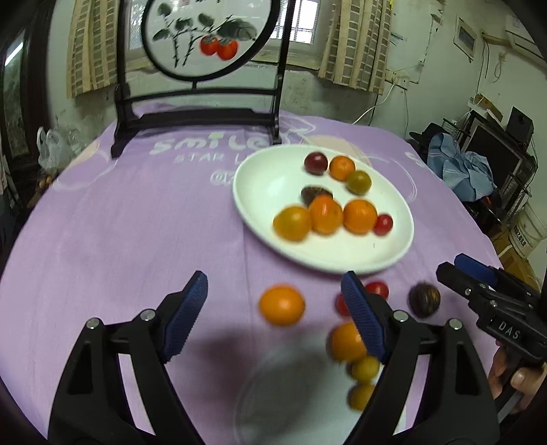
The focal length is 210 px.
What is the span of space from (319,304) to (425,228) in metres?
0.236

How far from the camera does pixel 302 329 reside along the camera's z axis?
0.555 feet

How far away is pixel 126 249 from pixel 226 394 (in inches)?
7.17

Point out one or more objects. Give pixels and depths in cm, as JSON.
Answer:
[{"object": "black framed round painting stand", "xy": [198, 113], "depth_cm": 38.2}, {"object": "white plate", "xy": [273, 175], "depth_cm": 31.6}, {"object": "loose orange", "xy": [282, 305], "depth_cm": 15.5}]

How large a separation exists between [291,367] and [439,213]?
378 mm

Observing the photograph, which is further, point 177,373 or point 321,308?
point 321,308

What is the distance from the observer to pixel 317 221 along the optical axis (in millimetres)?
231

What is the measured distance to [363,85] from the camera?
29.90 inches

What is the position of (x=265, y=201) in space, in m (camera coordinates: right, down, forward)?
(-0.010, -0.022, 0.277)

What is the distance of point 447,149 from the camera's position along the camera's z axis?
31.88 inches

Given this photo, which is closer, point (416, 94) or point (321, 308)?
point (321, 308)

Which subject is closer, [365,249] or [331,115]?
[365,249]

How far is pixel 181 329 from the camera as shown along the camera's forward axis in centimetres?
7.4

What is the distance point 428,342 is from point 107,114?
1351 mm

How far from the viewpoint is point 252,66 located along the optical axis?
800 mm

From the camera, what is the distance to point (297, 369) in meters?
0.142

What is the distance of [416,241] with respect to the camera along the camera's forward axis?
26.2 centimetres

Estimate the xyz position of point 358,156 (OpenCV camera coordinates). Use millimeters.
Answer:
(175, -126, 397)
